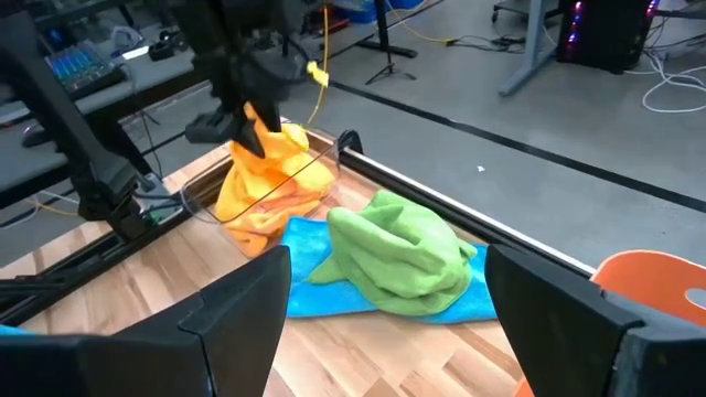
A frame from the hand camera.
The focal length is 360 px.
- how far r the fingers from the green towel at (397, 248)
In m, please. Round it. Digits only.
= 0.32
